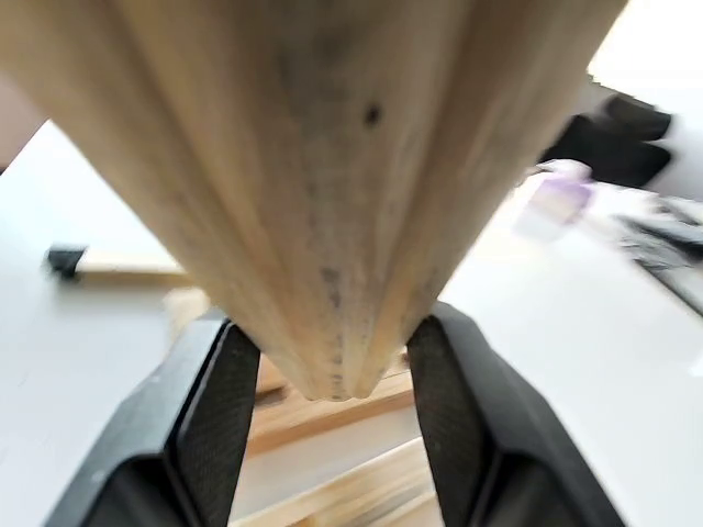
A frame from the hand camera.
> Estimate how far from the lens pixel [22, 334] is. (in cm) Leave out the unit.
22.5
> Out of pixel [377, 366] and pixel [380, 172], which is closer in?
pixel [380, 172]
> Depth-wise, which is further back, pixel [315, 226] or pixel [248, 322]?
pixel [248, 322]
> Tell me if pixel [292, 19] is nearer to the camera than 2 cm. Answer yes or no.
No
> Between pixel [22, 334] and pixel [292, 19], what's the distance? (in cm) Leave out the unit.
29.7
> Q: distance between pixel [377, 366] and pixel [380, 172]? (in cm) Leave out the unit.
6.1
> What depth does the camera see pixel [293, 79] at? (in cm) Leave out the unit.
3.2
